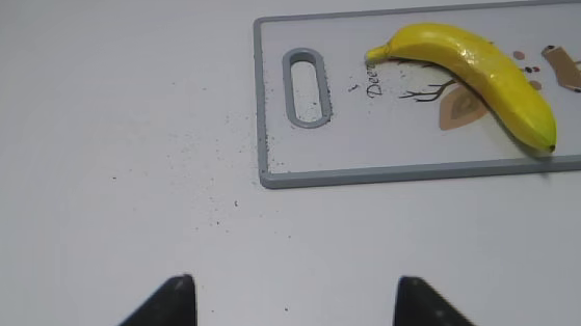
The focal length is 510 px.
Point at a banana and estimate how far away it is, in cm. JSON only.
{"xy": [476, 76], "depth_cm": 45.7}
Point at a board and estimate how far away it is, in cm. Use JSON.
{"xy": [386, 157], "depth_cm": 43.3}
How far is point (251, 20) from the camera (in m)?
0.57
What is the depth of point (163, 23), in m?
0.58
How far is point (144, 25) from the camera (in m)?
0.58
